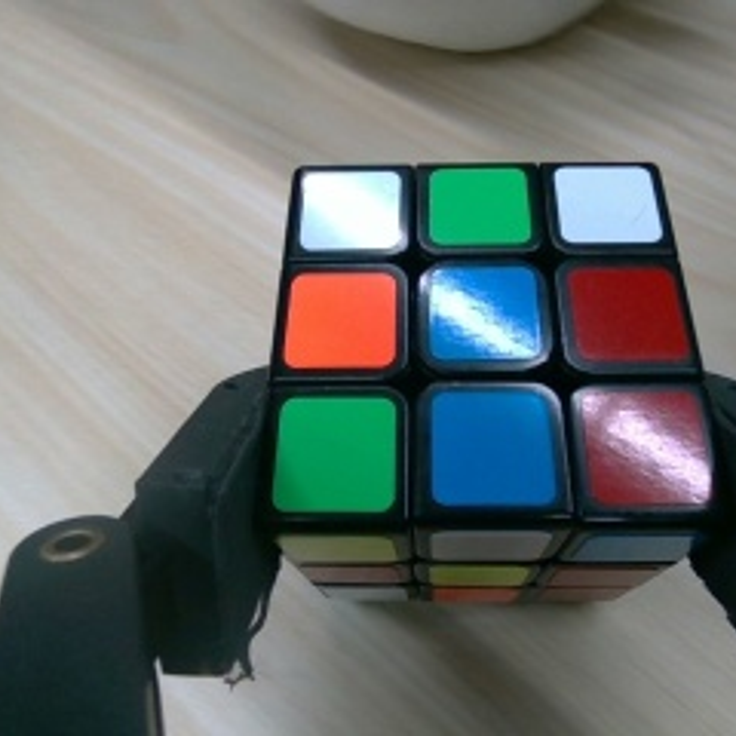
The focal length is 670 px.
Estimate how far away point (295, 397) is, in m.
0.08
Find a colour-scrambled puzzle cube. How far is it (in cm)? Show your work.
Location: (489, 424)
Edge pixels: (271, 383), (697, 383)
Size in the image = 697 - 271 = 426 px
Physical size ≈ 4.8 cm
Depth = focal length · physical size / size in the image = 670 · 4.8 / 426 = 7.5 cm
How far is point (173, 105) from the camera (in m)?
0.21
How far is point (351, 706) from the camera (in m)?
0.12
